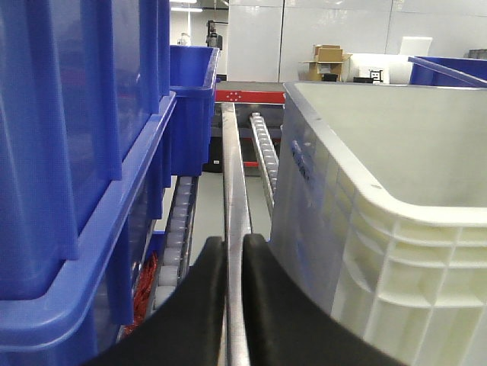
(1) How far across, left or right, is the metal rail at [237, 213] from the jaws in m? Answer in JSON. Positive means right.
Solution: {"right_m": 0.011}
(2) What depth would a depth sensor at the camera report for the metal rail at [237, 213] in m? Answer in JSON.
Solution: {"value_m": 0.511}
